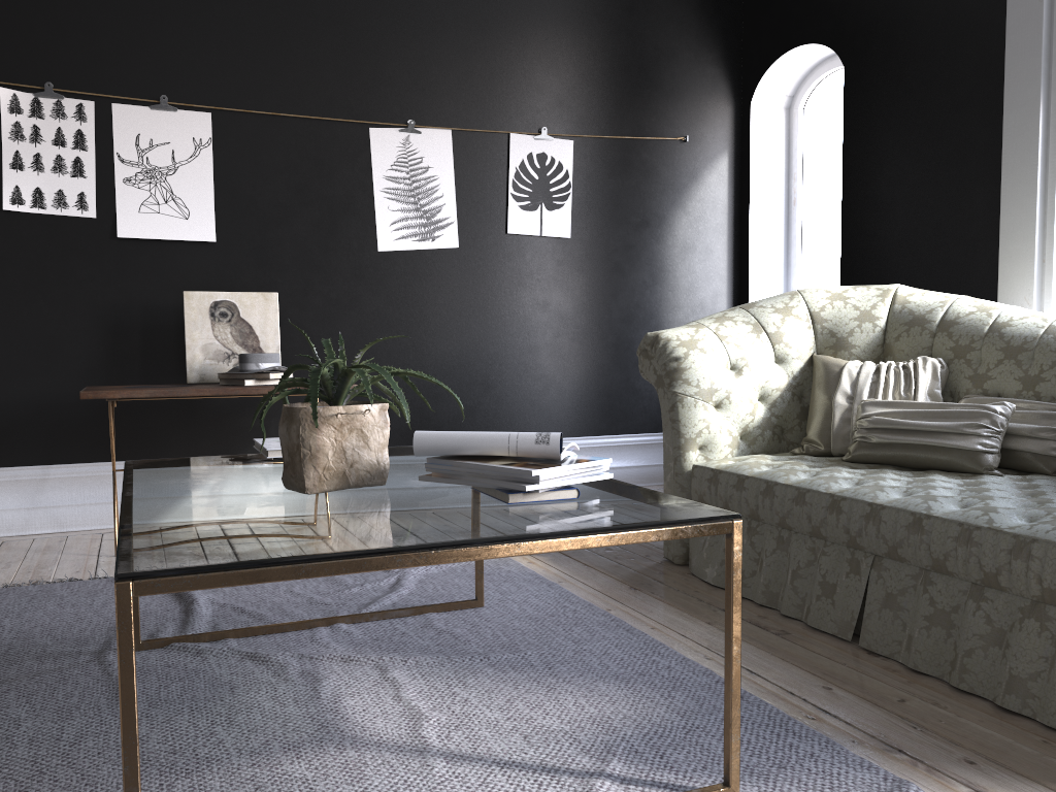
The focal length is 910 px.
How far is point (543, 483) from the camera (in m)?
2.02
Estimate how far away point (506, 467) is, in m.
1.99
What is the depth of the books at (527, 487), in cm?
200.8
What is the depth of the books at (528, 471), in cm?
200.2
